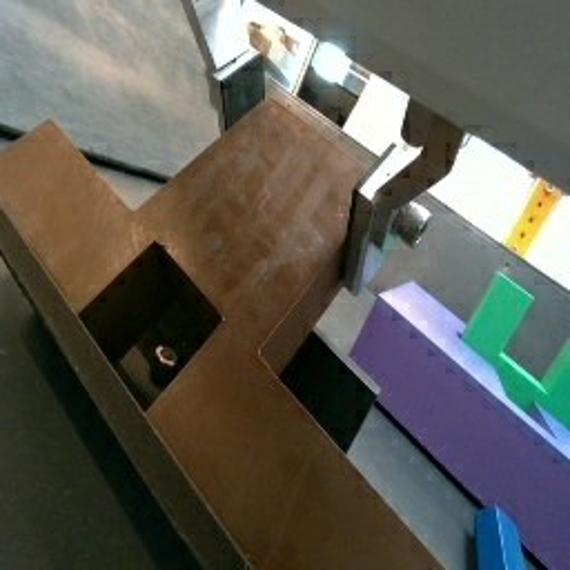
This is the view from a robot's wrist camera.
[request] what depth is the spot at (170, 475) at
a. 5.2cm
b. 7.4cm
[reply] b
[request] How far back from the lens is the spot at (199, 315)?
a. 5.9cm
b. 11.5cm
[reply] b
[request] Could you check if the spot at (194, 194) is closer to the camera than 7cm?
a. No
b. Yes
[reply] a
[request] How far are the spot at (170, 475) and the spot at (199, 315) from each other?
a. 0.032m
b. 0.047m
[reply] b
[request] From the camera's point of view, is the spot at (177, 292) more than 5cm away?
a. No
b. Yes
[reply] b
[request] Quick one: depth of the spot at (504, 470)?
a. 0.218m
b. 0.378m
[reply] a
